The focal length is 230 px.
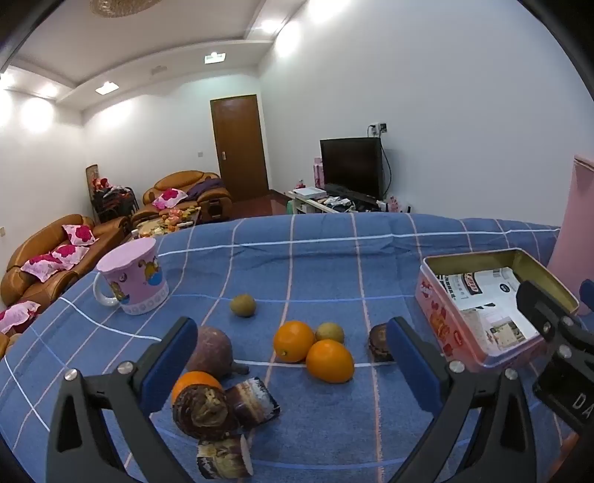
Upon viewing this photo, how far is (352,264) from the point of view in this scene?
291 millimetres

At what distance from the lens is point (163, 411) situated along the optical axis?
0.448 ft

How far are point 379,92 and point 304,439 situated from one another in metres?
1.855

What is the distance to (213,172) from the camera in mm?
3834

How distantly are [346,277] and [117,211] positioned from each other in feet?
13.297

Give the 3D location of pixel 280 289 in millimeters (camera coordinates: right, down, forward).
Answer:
(-12, 45, 287)

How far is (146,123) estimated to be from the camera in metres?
3.018

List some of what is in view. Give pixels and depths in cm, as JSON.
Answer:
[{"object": "pink cartoon mug", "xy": [132, 277], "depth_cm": 24.4}, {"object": "blue checked cloth", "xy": [316, 260], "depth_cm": 30.4}, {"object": "purple passion fruit", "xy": [214, 351], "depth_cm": 15.9}, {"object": "small green fruit", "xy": [329, 331], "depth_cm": 19.0}]

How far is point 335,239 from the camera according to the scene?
30.9 centimetres

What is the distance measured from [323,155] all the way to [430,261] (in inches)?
77.75

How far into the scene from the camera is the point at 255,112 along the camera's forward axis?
3741 mm

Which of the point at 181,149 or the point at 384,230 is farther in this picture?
the point at 181,149

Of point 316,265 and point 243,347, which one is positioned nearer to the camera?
point 243,347

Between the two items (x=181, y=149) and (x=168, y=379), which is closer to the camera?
(x=168, y=379)

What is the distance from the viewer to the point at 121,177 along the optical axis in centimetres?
317.9

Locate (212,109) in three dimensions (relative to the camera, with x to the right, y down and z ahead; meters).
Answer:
(-1.451, -2.680, 3.418)

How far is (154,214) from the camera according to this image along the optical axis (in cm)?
277.8

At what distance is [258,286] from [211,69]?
4.718 m
